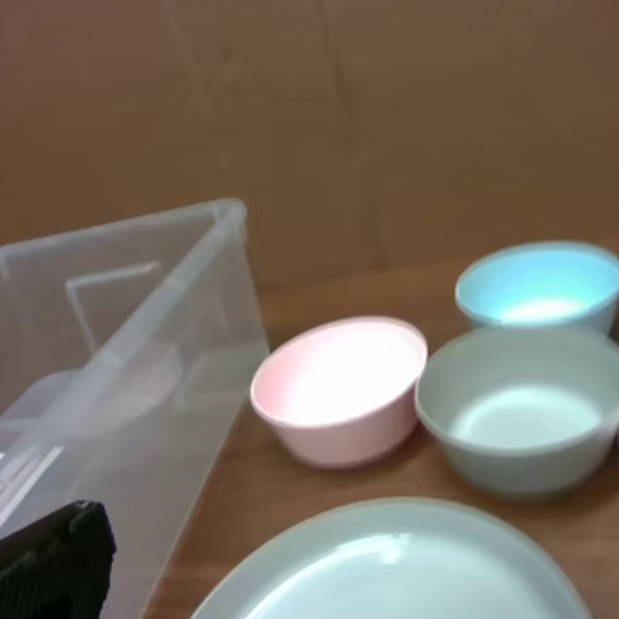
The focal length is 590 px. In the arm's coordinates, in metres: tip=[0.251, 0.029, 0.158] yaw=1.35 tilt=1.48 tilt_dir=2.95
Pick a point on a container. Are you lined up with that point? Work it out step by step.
Container: pixel (332, 390)
Going straight down, the gripper lands: below the picture
Error right in the picture ≈ -0.082 m
Error up in the picture ≈ 0.286 m
Picture right, in the arm's axes = (cos(yaw), sin(yaw)) = (cos(1.35), sin(1.35)) = (0.219, 0.976)
Picture up, in the arm's axes = (-sin(yaw), cos(yaw)) = (-0.976, 0.219)
Move = error right × picture right + error up × picture up = -0.082 × (0.219, 0.976) + 0.286 × (-0.976, 0.219) = (-0.297, -0.017) m
Target = tip + move = (0.251, 0.029) + (-0.297, -0.017) = (-0.046, 0.012) m
Length of the move = √((-0.297)² + (-0.017)²) = 0.297 m
Lined up (within 0.02 m)? 0.297 ≥ 0.02, so no
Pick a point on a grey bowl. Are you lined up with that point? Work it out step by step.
Grey bowl: pixel (520, 394)
Going straight down, the gripper lands: below the picture
Error right in the picture ≈ 0.049 m
Error up in the picture ≈ 0.247 m
Picture right, in the arm's axes = (cos(yaw), sin(yaw)) = (cos(1.35), sin(1.35)) = (0.219, 0.976)
Picture up, in the arm's axes = (-sin(yaw), cos(yaw)) = (-0.976, 0.219)
Move = error right × picture right + error up × picture up = 0.049 × (0.219, 0.976) + 0.247 × (-0.976, 0.219) = (-0.230, 0.102) m
Target = tip + move = (0.251, 0.029) + (-0.230, 0.102) = (0.021, 0.131) m
Length of the move = √((-0.230)² + 0.102²) = 0.252 m
Lined up (within 0.02 m)? 0.252 ≥ 0.02, so no
